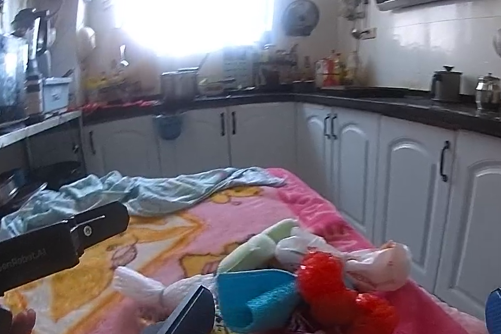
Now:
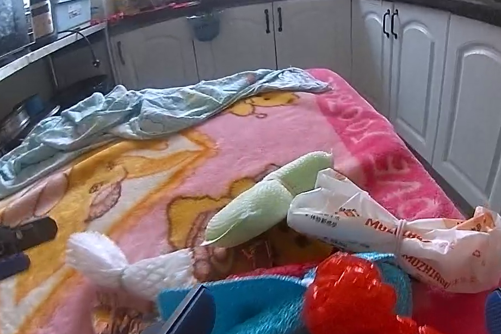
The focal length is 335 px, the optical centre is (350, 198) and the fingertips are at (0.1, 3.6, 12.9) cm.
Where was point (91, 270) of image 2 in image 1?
[136, 290]
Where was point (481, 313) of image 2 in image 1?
[402, 301]
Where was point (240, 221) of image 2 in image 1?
[247, 255]
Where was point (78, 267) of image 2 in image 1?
[123, 290]
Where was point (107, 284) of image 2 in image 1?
[148, 301]
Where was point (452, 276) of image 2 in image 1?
[378, 280]
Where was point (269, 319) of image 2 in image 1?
[277, 289]
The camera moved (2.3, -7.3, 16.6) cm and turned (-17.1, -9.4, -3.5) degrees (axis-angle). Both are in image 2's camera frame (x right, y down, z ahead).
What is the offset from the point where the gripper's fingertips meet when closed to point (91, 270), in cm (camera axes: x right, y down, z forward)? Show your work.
Same point in image 1: (136, 290)
Lens distortion: too large to triangulate
Estimated depth: about 22.0 cm
Right of the camera: about -22.5 cm
Down from the camera: about 6.3 cm
Offset = (right, down, depth) - fingertips = (-22.5, 6.3, 22.0) - (0.1, 3.6, 12.9) = (-22.6, 2.7, 9.1) cm
Between the fingers? no
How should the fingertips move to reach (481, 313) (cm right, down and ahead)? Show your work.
Same point in image 1: (402, 301)
Lens distortion: noticeable, but triangulation still works here
Without the rotation = (402, 301) rotated by (17.1, 9.4, 3.5) degrees = (453, 204)
Parallax in y = 204 - 313 = -109 px
Pixels from centre = 204 - 198 = 6 px
Depth = (focal length * move down - pixels from centre * move ahead) / parallax = (335 * (-7.3) - 6 * 16.6) / (-109) = (-2445.5 - 99.6) / (-109) = -2545.1 / (-109) = 23.3 cm
Right of the camera: about 10.1 cm
Down from the camera: about 8.9 cm
Offset = (right, down, depth) - fingertips = (10.1, 8.9, 23.3) - (0.1, 3.6, 12.9) = (10.0, 5.3, 10.4) cm
Between the fingers? no
